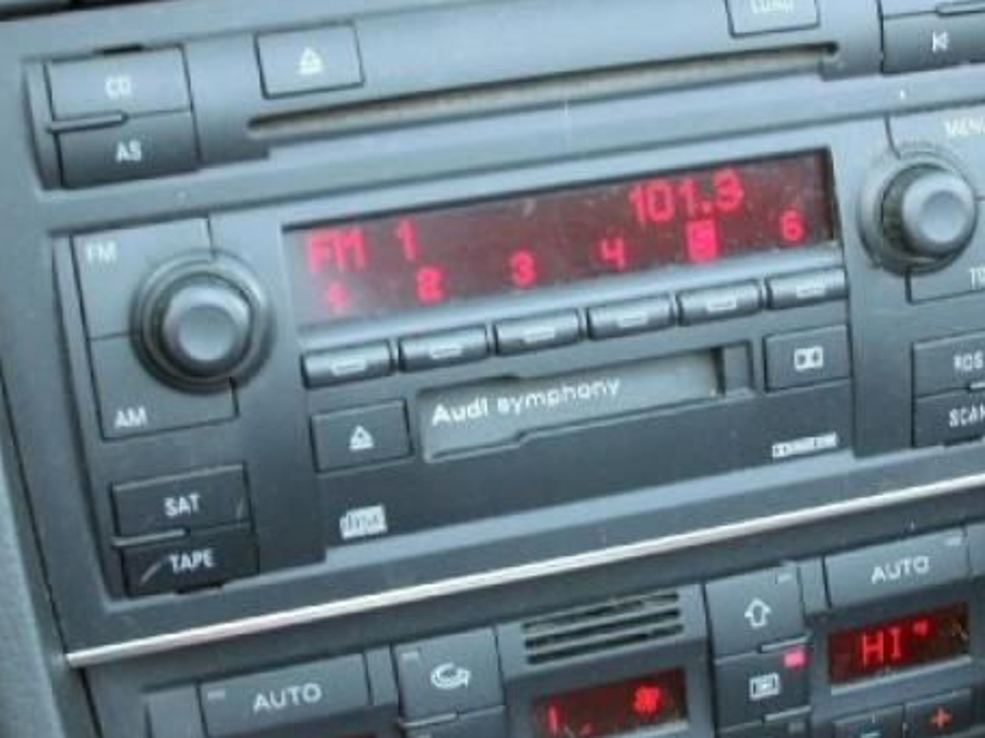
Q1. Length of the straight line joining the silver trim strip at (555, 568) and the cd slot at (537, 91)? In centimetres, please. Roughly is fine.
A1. approx. 10 centimetres

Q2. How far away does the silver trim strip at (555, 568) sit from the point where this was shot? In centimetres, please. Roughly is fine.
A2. approx. 73 centimetres

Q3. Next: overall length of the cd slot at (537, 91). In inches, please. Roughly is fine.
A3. approx. 5 inches

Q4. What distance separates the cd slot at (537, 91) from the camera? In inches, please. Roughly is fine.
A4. approx. 28 inches

